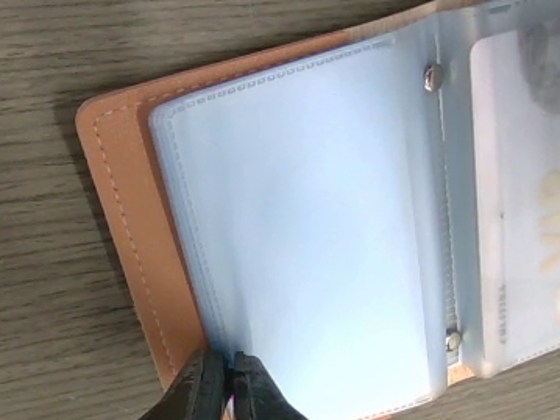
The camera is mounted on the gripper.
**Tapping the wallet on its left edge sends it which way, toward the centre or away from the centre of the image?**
away from the centre

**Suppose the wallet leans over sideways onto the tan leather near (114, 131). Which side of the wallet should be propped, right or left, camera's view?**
left

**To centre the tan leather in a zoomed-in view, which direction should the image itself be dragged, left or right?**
right

